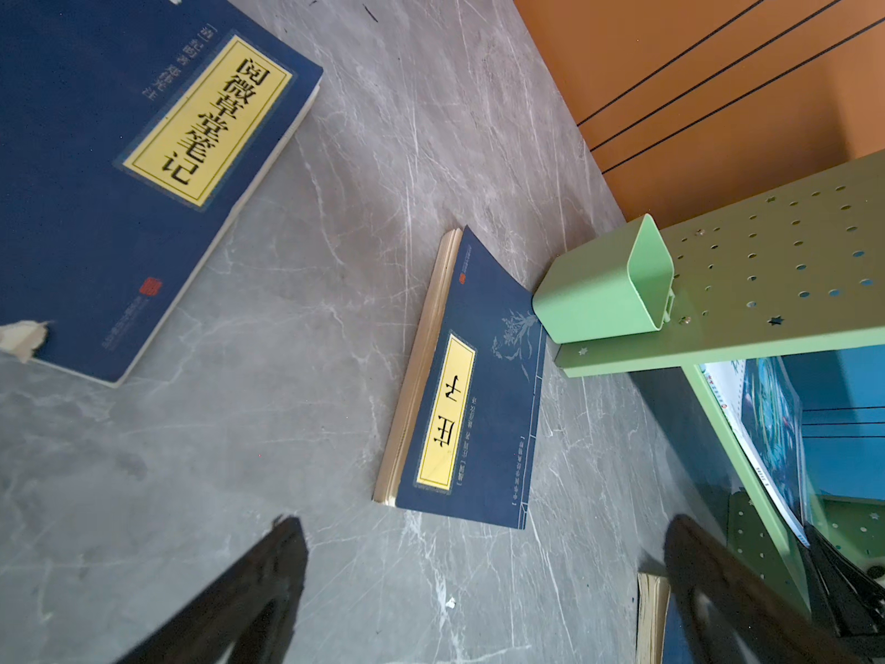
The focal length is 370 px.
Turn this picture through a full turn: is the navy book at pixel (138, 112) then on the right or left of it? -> left
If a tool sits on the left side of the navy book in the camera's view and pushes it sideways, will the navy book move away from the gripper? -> no
